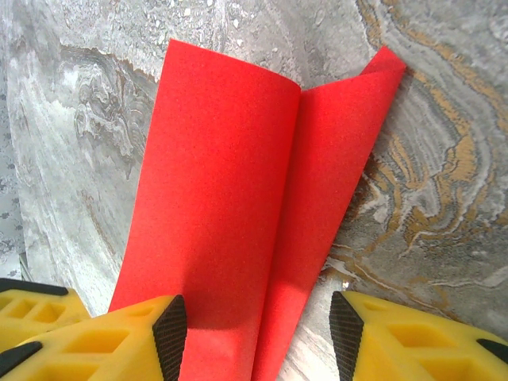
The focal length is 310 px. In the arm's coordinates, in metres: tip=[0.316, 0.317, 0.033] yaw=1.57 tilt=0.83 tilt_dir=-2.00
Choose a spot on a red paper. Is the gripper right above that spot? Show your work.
Red paper: at (207, 229)
Going straight down, the gripper lands at: (281, 296)
Offset right in the image ≈ -0.009 m
Offset up in the image ≈ 0.025 m
Image right, in the arm's axes = (cos(yaw), sin(yaw)) = (cos(1.57), sin(1.57)) = (0.001, 1.000)
Image up, in the arm's axes = (-sin(yaw), cos(yaw)) = (-1.000, 0.001)
Move = offset right × image right + offset up × image up = -0.009 × (0.001, 1.000) + 0.025 × (-1.000, 0.001) = (-0.025, -0.009) m
Goal = tip + move = (0.316, 0.317) + (-0.025, -0.009) = (0.291, 0.308) m
Length of the move = √((-0.025)² + (-0.009)²) = 0.027 m
Lined up (within 0.02 m)? 0.027 ≥ 0.02, so no
